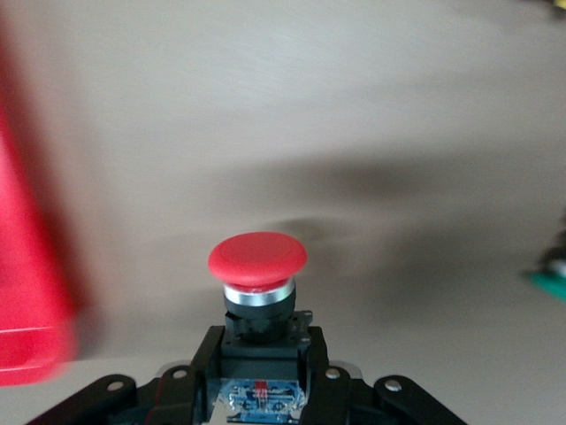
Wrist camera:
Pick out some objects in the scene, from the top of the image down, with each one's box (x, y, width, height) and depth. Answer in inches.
- red plastic object: [0, 104, 75, 282], 9.3 in
- red plastic object: [209, 232, 98, 58], 5.0 in

